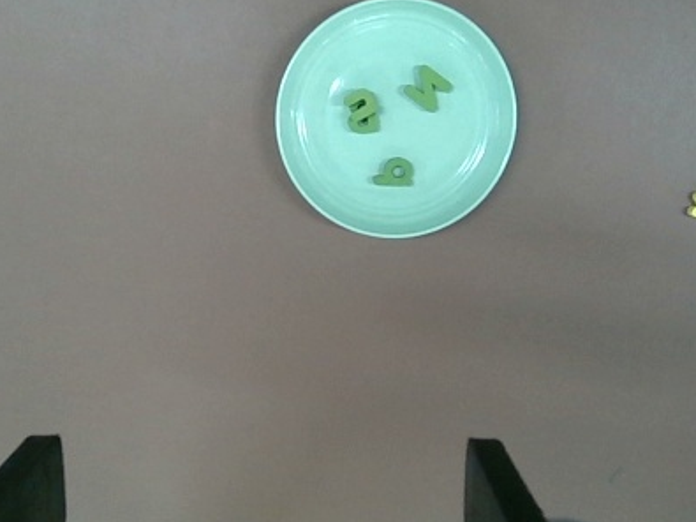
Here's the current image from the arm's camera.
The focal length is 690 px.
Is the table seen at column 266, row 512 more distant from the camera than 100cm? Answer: No
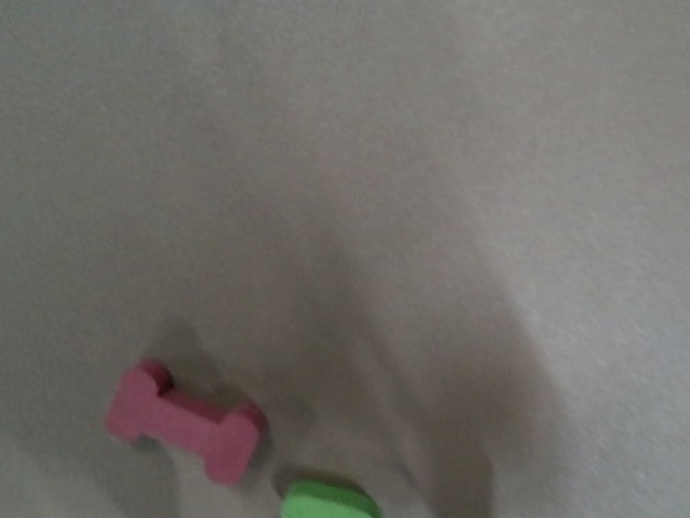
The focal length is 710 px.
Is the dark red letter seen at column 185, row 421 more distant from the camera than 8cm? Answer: Yes
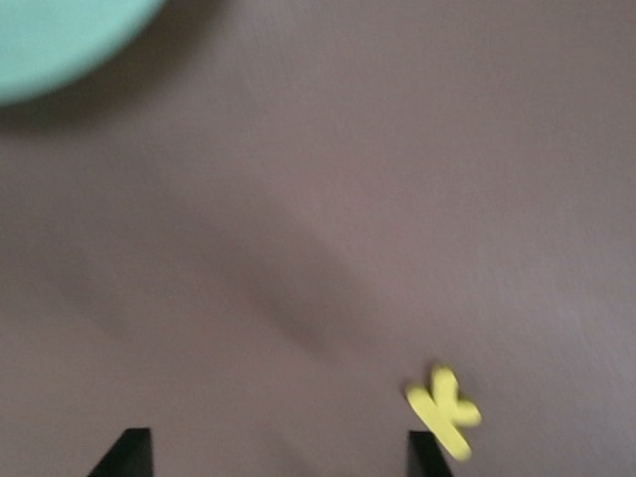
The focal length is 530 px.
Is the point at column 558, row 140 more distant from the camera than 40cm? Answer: No
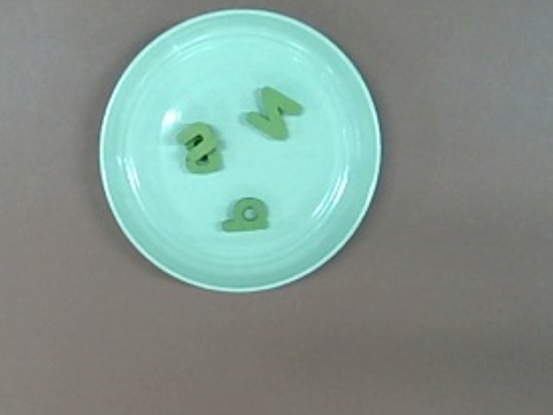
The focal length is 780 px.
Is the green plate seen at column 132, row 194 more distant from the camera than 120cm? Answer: No
